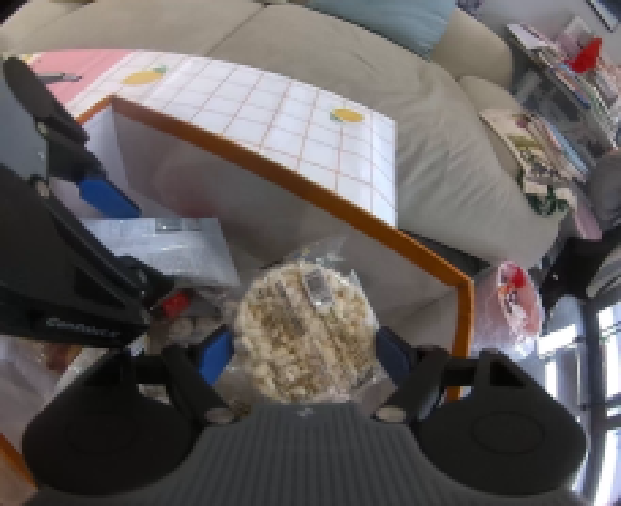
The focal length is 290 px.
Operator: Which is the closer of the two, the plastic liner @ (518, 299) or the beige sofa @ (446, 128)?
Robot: the beige sofa
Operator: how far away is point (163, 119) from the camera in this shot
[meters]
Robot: 0.159 meters
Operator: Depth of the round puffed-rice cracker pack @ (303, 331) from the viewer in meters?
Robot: 0.133 meters
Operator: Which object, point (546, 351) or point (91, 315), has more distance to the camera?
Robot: point (546, 351)
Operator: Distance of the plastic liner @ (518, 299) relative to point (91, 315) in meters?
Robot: 0.922 meters
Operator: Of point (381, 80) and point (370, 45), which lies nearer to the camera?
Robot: point (381, 80)
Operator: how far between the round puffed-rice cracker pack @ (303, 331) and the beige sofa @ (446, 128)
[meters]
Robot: 0.607 meters
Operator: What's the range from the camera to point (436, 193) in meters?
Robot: 0.603 meters
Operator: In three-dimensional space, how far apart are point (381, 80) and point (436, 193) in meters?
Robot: 0.280 meters
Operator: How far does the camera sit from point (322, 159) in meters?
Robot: 0.352 meters
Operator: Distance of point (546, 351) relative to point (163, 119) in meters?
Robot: 1.986 meters
